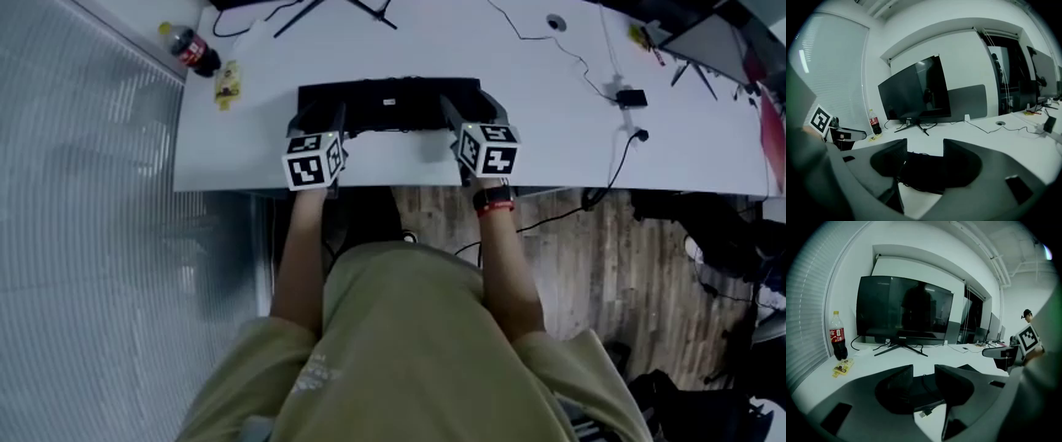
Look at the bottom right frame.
**Which would the camera see as farther away: the spot at pixel (924, 277) or the spot at pixel (879, 287)?**
spot at pixel (924, 277)

**How far is the monitor located at (902, 309) to the spot at pixel (879, 287)? Answer in cm. Digits only.**
18.9

**Camera distance of the monitor located at (902, 309)? Answer in cm. Digits only.**
35.3

**How far is the spot at pixel (952, 302) to the spot at pixel (962, 305)? Answer in cm. Digits only.**
19.1

**How far does the spot at pixel (917, 346) lie from the point of view of this shot? Answer in cm. Digits only.**
55.8

**How much deeper does the spot at pixel (962, 305) sit in the image than the spot at pixel (874, 355)? Answer in cm. Digits only.**
56.2

**how far apart the spot at pixel (924, 277) and the spot at pixel (917, 346)
Answer in cm. Digits only.**
77.9

